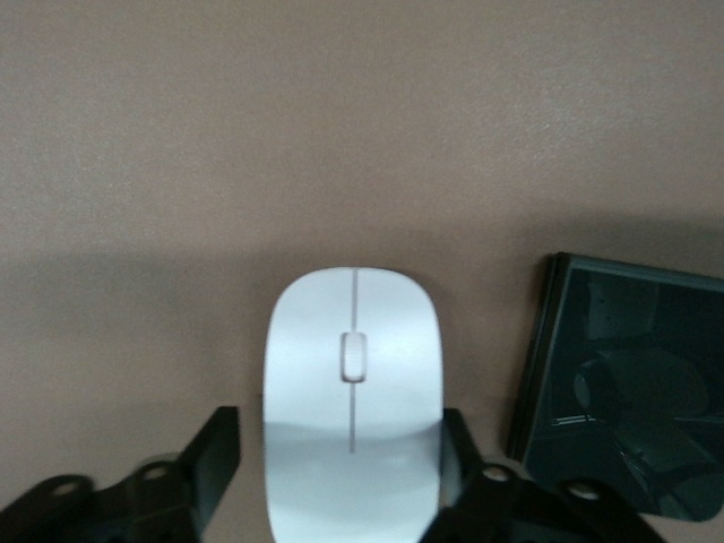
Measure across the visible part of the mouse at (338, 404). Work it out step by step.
Real span ≈ 5.5 cm
Opposite edges: (263, 404), (441, 404)
Span in the image = 441 − 263 = 178 px
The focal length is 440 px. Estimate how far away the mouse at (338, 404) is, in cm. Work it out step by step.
Distance = focal length × real span / span in the image = 440 × 5.5 / 178 = 13.6 cm
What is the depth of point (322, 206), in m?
0.149
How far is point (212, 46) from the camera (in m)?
0.143
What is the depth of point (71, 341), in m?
0.157
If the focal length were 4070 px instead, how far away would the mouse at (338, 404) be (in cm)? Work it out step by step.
Distance = focal length × real span / span in the image = 4070 × 5.5 / 178 = 125.8 cm
